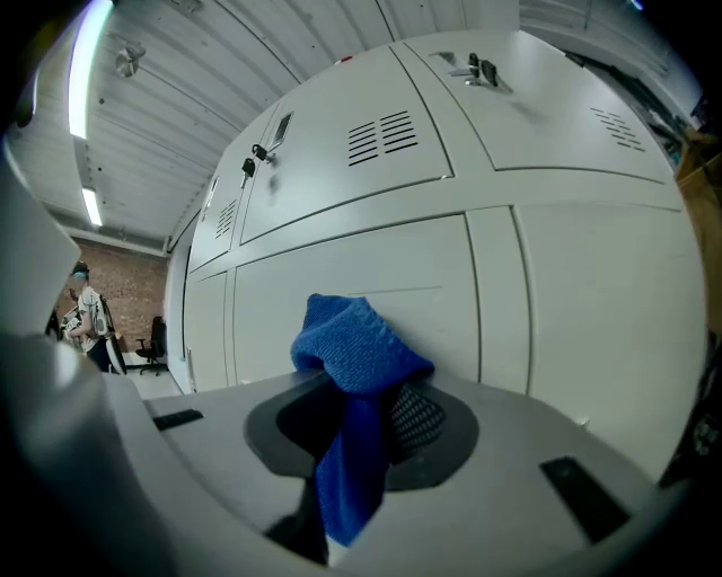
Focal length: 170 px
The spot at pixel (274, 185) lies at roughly 8 inches from the camera.
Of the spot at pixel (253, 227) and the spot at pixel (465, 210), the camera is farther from the spot at pixel (253, 227).
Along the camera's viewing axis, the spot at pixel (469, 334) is 4 inches out.
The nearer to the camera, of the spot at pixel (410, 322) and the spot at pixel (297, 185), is the spot at pixel (410, 322).
